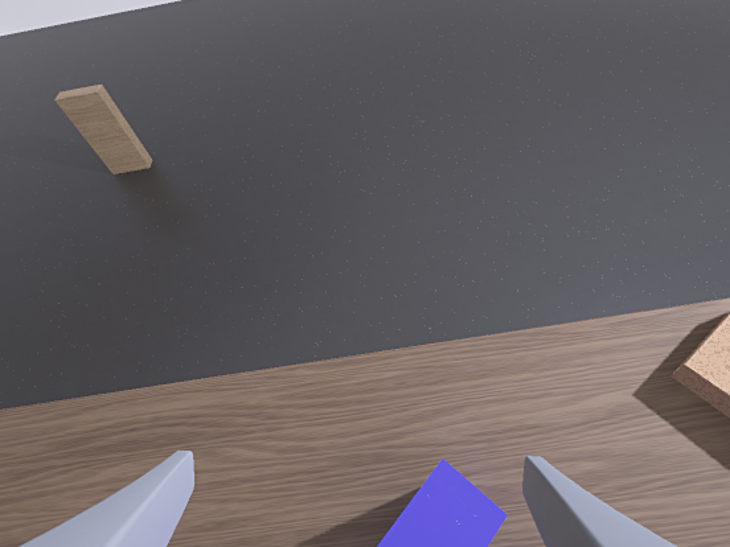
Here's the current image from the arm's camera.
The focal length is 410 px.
Relative to point (x=48, y=419), how far back does point (x=573, y=157) sit, in inches?
55.9 inches.
Need to know the nearer one: the block near (x=438, y=530) or point (x=382, y=519).
The block near (x=438, y=530).
closer to camera: point (x=450, y=352) or point (x=31, y=356)?
Point (x=450, y=352).
